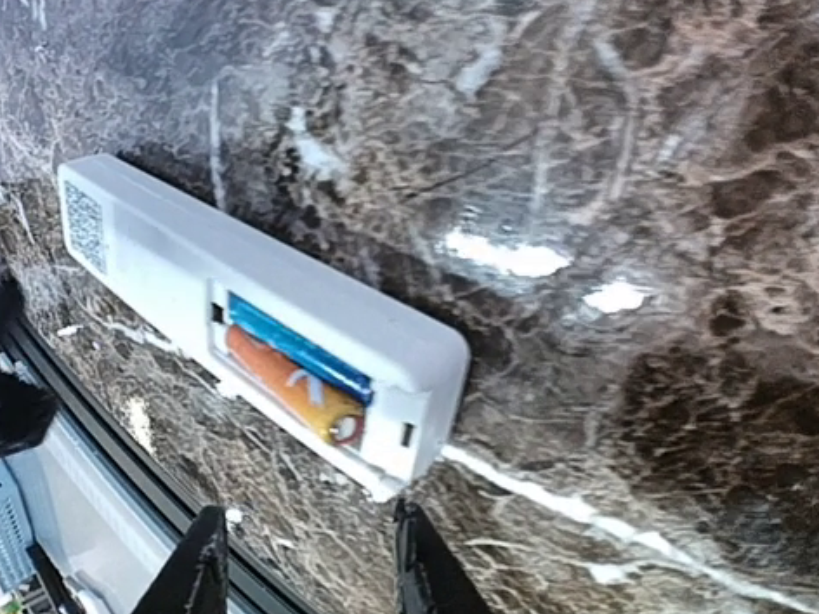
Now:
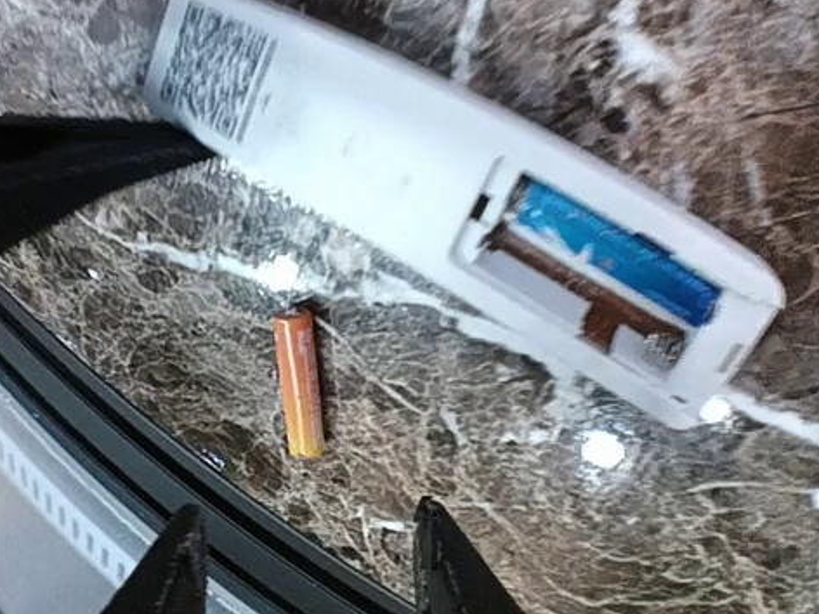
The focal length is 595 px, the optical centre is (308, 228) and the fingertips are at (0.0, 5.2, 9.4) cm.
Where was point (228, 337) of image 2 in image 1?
[165, 391]
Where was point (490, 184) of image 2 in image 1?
[213, 297]
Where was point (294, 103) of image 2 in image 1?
[118, 247]
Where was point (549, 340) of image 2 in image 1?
[275, 415]
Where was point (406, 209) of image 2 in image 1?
[179, 318]
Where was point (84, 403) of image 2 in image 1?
[116, 444]
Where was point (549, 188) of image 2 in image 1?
[240, 298]
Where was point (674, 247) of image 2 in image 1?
[321, 343]
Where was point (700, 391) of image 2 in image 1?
[394, 462]
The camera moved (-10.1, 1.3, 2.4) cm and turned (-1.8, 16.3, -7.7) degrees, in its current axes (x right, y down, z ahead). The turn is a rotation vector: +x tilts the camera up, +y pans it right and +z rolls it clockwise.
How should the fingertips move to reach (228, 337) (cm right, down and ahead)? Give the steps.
Match in image 1: (165, 391)
Lens distortion: small
Corrected for the turn = (165, 391) rotated by (1.8, -16.3, 7.7) degrees = (-53, 355)
Parallax in x = -53 − 228 = -281 px
Pixels from centre = -53 − 308 = -361 px
Depth = (focal length × move right − pixels from centre × move ahead) ÷ parallax = (595 × (-10.1) − (-361) × 2.4) ÷ (-281) = (-6009.5 − (-866.4)) ÷ (-281) = -5143.1 ÷ (-281) = 18.3 cm
Right of the camera = (x − centre x) × depth ÷ focal length = (228 − 308) × 18.3 ÷ 595 = -2.5 cm
Down from the camera = (y − centre y) × depth ÷ focal length = (337 − 228) × 18.3 ÷ 595 = 3.4 cm
Offset = (right, down, depth) − fingertips = (-2.5, 3.4, 18.3) − (0.0, 5.2, 9.4) = (-2.5, -1.8, 8.9) cm
Between the fingers? no
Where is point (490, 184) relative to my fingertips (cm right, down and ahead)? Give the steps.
Match in image 1: (213, 297)
Lens distortion: small
Corrected for the turn = (213, 297) rotated by (1.8, -16.3, 7.7) degrees = (19, 257)
Parallax in x = 19 − 490 = -471 px
Pixels from centre = 19 − 308 = -289 px
Depth = (focal length × move right − pixels from centre × move ahead) ÷ parallax = (595 × (-10.1) − (-289) × 2.4) ÷ (-471) = (-6009.5 − (-693.6)) ÷ (-471) = -5315.9 ÷ (-471) = 11.3 cm
Right of the camera ≈ 3.6 cm
Down from the camera ≈ -0.9 cm
Offset = (right, down, depth) − fingertips = (3.6, -0.9, 11.3) − (0.0, 5.2, 9.4) = (3.6, -6.1, 1.9) cm
Between the fingers? no
